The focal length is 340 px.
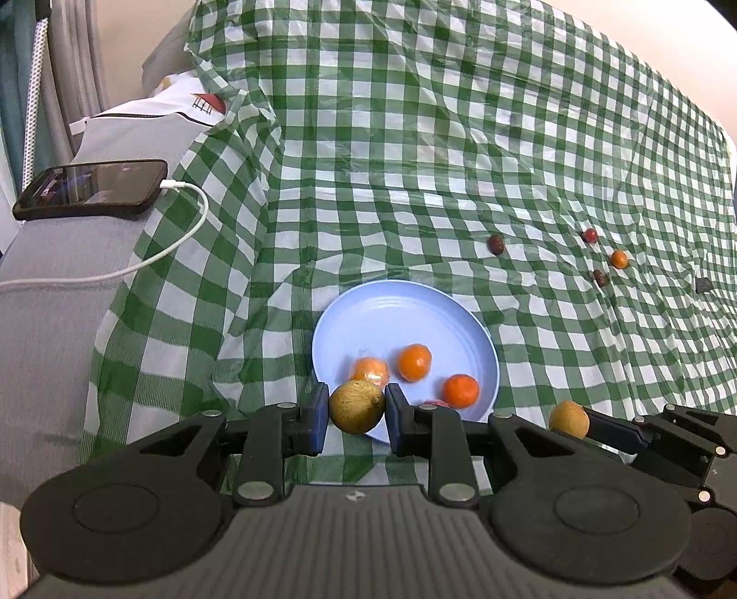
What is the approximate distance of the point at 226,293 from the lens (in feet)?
1.011

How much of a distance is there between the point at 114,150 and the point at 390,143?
0.461m

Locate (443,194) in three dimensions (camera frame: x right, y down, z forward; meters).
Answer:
(0.154, -0.204, 0.586)

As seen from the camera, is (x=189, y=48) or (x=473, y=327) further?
(x=189, y=48)

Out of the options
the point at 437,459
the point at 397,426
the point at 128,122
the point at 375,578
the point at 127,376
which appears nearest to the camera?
the point at 375,578

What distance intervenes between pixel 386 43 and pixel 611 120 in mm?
571

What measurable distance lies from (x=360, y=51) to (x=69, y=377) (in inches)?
24.87

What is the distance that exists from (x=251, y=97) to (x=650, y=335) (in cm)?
83.0

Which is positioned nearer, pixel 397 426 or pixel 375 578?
pixel 375 578

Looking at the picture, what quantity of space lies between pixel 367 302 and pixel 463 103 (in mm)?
473

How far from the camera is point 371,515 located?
0.175ft

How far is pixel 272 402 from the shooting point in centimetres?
31.0

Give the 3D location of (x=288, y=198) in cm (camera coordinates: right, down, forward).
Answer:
(-11.2, -17.3, 52.1)

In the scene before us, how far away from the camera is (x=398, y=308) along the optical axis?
39.9 centimetres

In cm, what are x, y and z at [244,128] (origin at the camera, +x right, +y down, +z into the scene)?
(-16.4, -25.7, 42.6)

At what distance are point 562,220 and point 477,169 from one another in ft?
0.661

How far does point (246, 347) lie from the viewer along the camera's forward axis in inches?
13.17

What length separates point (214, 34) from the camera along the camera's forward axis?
0.430 meters

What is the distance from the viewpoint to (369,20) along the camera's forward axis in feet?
1.481

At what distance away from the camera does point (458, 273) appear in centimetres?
45.8

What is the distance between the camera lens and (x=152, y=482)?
0.178 feet

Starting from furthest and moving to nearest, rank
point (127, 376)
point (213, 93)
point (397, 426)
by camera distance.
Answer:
point (213, 93), point (127, 376), point (397, 426)
